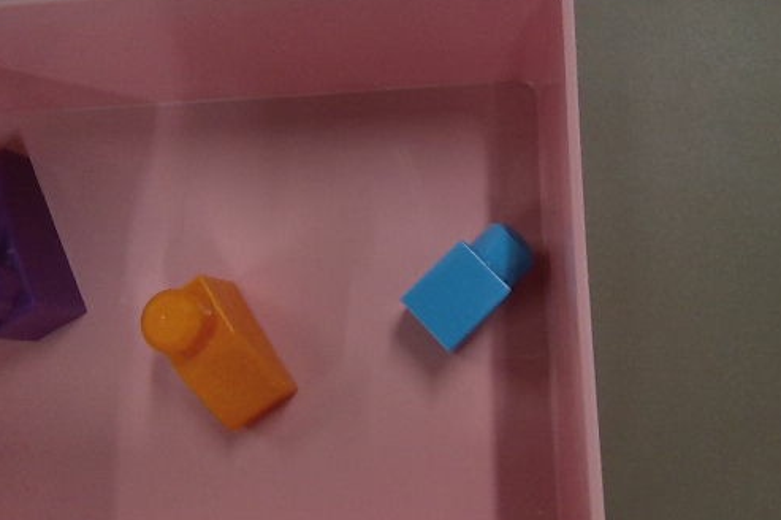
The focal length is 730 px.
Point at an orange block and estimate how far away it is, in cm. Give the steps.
Pixel: (200, 324)
Edge pixels: (176, 289), (255, 417)
Size in the image = √((255 − 176)² + (417 − 289)²) = 150 px
True size ≈ 6.8 cm
Depth = focal length × true size / size in the image = 730 × 6.8 / 150 = 33.1 cm
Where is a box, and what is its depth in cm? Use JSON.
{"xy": [289, 133], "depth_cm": 37.7}
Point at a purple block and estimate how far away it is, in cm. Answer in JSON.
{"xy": [10, 282], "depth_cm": 33.1}
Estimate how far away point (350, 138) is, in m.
0.371
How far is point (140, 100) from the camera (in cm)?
38.8
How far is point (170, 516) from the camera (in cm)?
34.0
